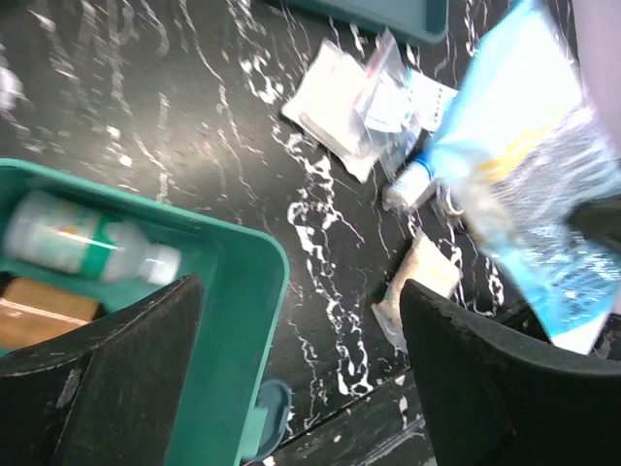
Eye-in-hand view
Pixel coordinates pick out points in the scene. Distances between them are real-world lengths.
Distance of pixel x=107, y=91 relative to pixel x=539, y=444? 31.7 centimeters.
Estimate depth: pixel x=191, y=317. 13.7 centimeters.
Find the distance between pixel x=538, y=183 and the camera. 12.7 centimeters.
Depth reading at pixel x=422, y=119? 42.0 centimeters.
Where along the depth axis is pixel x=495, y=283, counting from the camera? 49.5 centimeters.
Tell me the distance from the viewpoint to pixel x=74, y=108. 26.8 centimeters.
